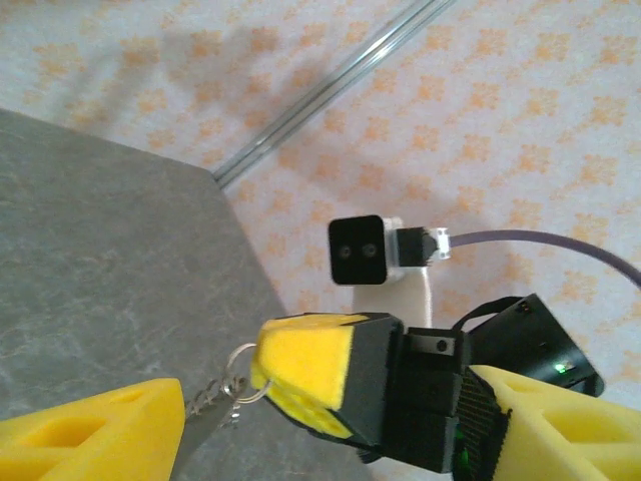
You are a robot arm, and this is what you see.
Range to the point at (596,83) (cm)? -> 63.3 cm
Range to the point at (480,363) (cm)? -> 24.6 cm
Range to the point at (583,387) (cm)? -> 23.6 cm
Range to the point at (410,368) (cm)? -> 20.4 cm
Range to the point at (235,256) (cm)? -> 75.5 cm
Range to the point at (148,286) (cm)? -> 52.5 cm
